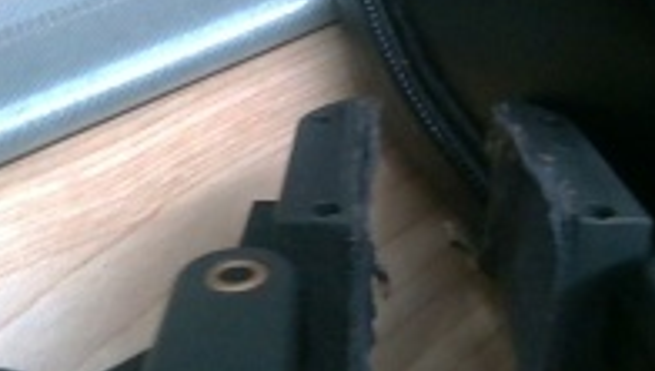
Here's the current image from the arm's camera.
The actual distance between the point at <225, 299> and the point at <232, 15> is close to 3.4 in.
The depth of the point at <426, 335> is 4.9 in.
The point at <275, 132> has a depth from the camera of 5.5 in.
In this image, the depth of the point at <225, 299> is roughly 2.7 in.
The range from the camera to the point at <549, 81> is 3.7 in.
